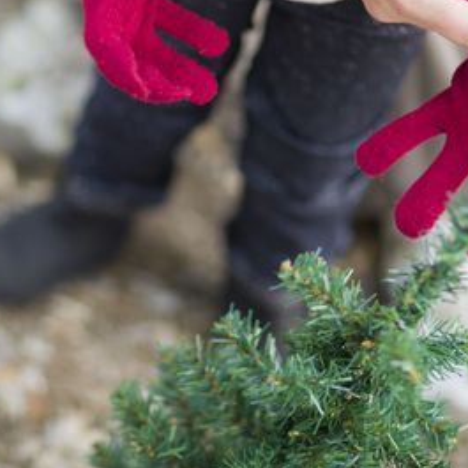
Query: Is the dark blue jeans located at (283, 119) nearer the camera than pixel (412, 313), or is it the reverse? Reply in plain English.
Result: Between pixel (412, 313) and the dark blue jeans located at (283, 119), the nearer to the camera turns out to be pixel (412, 313).
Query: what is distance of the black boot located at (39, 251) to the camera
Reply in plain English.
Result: Looking through the camera, the black boot located at (39, 251) is about 114.6 cm away.
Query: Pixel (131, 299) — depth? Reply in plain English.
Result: Pixel (131, 299) lies at roughly 118.2 cm from the camera.
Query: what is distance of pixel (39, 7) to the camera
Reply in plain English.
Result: Seen from the camera, pixel (39, 7) lies at a depth of 126.9 cm.
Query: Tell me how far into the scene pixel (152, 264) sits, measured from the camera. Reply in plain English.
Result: The z-distance from the camera to pixel (152, 264) is 120.9 cm.
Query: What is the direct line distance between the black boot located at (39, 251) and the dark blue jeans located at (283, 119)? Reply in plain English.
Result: Going straight from the black boot located at (39, 251) to the dark blue jeans located at (283, 119) covers 28.4 cm.
